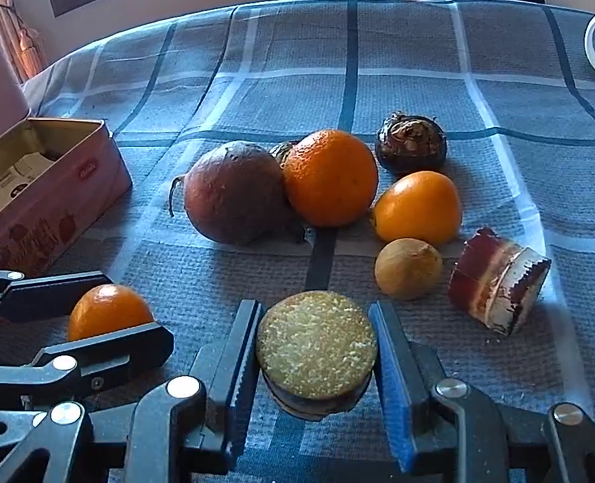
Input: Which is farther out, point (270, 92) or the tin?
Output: Point (270, 92).
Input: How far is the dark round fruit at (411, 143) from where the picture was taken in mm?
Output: ~211 millimetres.
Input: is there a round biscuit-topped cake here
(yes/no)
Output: Yes.
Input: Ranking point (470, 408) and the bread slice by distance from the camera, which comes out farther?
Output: Not visible.
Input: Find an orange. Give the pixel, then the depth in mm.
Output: (109, 311), 142 millimetres
